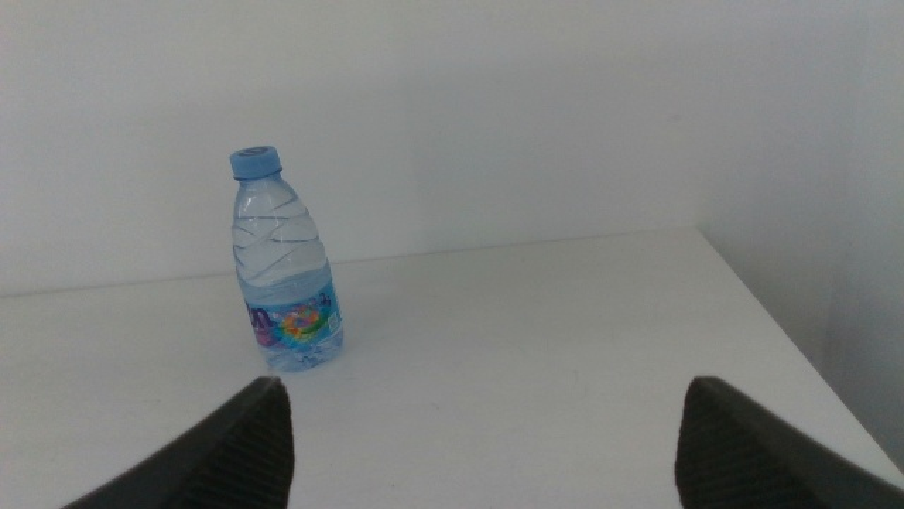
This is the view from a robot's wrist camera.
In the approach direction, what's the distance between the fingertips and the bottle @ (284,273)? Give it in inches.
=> 12.4 inches
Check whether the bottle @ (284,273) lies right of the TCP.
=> nope
